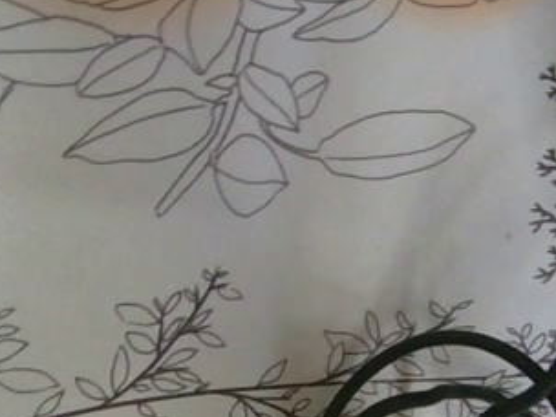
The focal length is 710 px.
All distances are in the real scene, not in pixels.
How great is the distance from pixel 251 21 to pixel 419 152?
2.7cm

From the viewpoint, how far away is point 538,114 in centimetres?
9.3

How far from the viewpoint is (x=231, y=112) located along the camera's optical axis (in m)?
0.09

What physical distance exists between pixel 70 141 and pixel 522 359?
0.07 meters

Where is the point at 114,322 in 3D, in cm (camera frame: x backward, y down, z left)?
(-8.7, 1.4, 2.0)

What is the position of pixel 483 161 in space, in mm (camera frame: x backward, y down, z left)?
(-93, -6, -27)

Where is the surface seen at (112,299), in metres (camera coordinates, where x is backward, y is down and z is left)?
(-0.087, 0.011, 0.020)

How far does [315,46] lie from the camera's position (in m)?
0.09

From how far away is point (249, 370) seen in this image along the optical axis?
90 mm

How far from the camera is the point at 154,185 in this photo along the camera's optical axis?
8.6cm

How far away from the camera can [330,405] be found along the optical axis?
0.09 meters

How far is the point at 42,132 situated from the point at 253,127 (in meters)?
0.03

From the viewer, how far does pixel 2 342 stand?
85mm

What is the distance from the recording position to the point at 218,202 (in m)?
0.09

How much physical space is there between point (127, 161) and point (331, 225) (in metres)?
0.03

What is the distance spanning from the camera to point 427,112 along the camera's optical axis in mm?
91

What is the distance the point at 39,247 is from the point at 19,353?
0.043 ft
